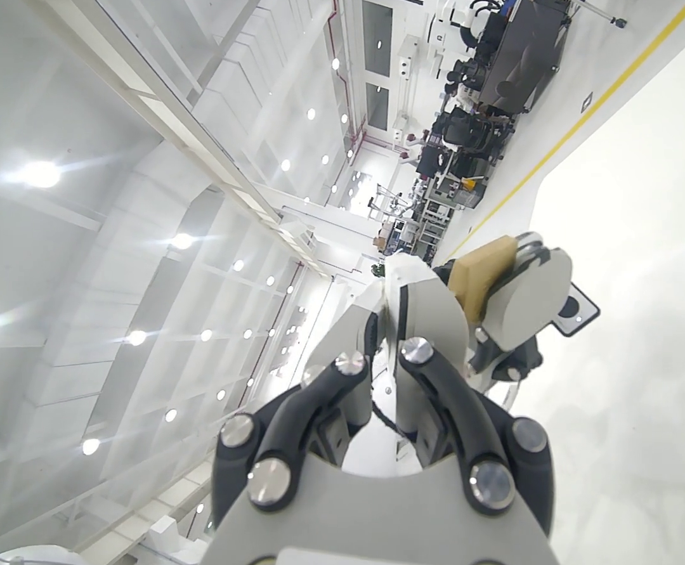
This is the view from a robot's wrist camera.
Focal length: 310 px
The camera sees the lock at (484, 268) at a depth of 133 millimeters.
As for the point at (625, 41) and the point at (321, 295), the farther away is the point at (321, 295).
The direct distance between the lock at (484, 268) and the point at (604, 214) works out to 377 millimeters.
